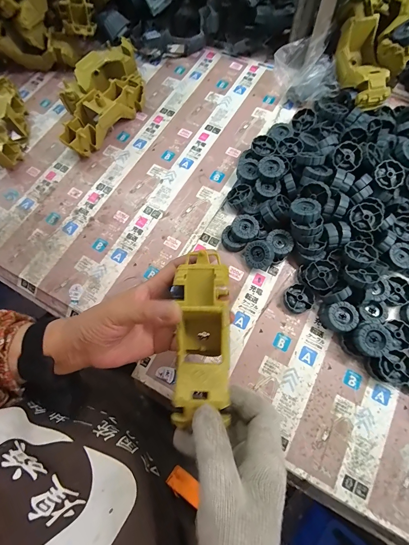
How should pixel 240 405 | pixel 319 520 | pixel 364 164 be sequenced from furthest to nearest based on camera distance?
pixel 319 520 → pixel 364 164 → pixel 240 405

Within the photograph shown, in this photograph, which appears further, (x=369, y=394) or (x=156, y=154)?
(x=156, y=154)

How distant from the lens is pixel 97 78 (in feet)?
1.61

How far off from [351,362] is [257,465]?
195 millimetres

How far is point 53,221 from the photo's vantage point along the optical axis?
1.395 ft

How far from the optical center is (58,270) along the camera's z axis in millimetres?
395

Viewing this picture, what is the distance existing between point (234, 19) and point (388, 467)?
0.82 m

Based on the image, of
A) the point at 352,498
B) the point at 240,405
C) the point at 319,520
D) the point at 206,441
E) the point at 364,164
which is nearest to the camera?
the point at 206,441

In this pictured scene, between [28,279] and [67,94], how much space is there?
0.33 m

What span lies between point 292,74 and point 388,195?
0.28 meters

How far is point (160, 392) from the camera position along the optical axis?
334mm

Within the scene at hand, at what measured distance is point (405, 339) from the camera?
339mm

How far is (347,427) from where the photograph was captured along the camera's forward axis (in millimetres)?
317

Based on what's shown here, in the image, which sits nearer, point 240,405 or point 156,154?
point 240,405

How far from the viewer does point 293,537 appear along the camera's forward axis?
2.626ft

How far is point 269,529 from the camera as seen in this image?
0.20 metres

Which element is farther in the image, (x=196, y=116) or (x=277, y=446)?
(x=196, y=116)

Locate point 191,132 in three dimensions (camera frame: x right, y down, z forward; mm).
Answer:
(-24, -248, 472)

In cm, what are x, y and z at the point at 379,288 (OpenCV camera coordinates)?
(23.0, 2.0, 35.0)

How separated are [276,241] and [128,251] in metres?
0.21

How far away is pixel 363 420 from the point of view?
1.047 feet

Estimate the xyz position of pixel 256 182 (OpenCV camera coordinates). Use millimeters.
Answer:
(76, -133, 395)

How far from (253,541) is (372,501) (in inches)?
7.47
